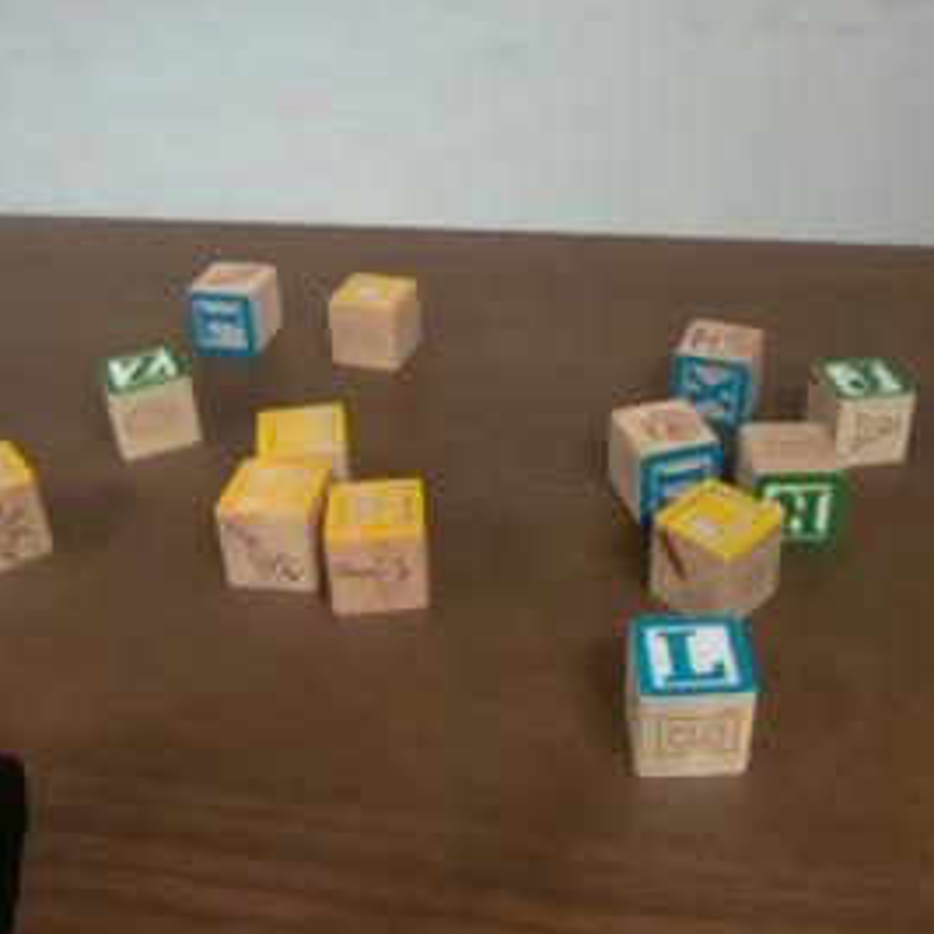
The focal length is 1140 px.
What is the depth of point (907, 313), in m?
0.55
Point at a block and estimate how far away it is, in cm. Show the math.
Position in the image: (690, 680)
Endpoints: (690, 617), (690, 774)
Size in pixels = 774 − 617 = 157 px
Real size ≈ 4.2 cm
Depth = focal length × real size ÷ size in pixels = 1140 × 4.2 ÷ 157 = 30.5 cm
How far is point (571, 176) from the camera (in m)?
0.61
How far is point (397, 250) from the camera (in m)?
0.61
